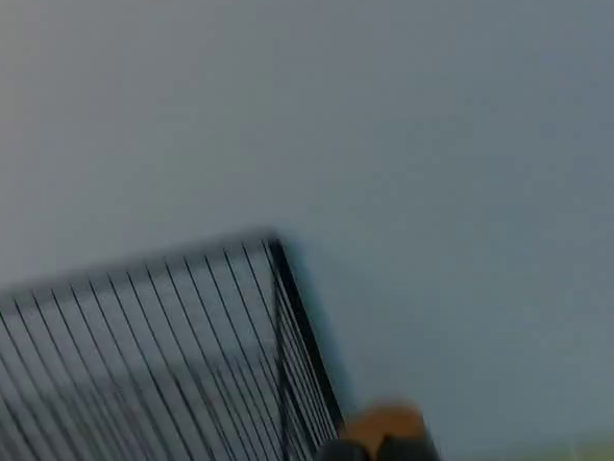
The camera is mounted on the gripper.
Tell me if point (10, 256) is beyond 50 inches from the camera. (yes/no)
no
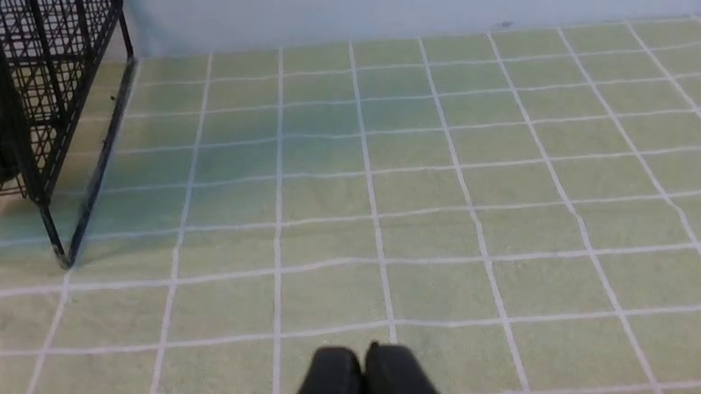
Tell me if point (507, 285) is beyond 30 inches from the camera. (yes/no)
no
